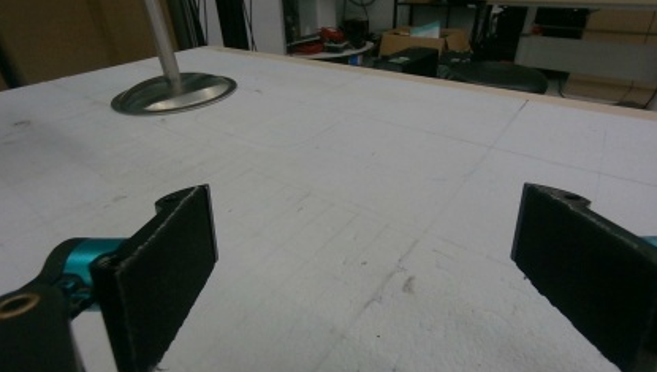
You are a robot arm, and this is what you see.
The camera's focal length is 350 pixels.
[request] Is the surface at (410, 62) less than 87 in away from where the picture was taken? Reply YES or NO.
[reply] YES
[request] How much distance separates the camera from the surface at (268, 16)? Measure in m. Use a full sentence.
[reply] From the lens, the surface at (268, 16) is about 2.540 m away.
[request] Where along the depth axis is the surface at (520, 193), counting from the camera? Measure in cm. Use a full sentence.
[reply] From where the picture was taken, the surface at (520, 193) is about 22.2 cm away.
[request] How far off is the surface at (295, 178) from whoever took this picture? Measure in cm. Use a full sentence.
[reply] The range from the camera to the surface at (295, 178) is 24.9 cm.
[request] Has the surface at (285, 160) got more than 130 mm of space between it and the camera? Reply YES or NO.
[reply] YES
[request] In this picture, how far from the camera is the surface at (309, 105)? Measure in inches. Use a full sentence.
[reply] Seen from the camera, the surface at (309, 105) lies at a depth of 14.7 in.
